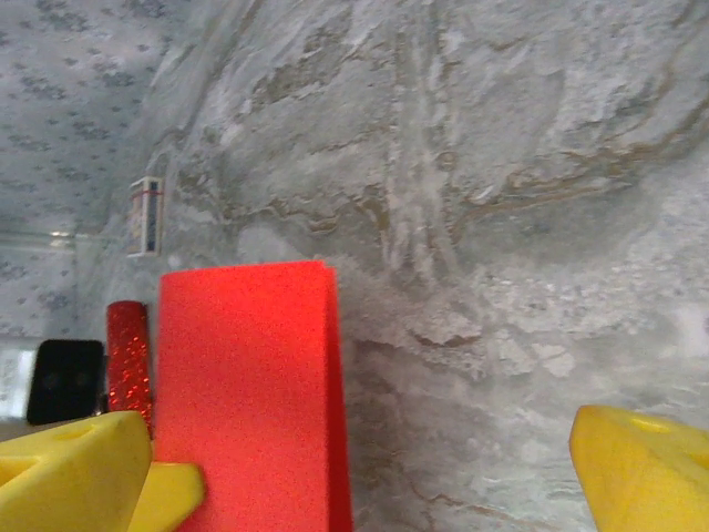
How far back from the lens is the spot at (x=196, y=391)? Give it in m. 0.194 m
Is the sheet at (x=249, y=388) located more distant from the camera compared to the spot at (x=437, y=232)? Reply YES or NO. NO
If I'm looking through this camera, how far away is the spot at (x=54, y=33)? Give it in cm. 48.0 cm
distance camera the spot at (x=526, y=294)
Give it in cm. 17.7 cm
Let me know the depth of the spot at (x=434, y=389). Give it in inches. 8.2 in
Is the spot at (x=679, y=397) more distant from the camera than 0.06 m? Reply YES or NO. YES
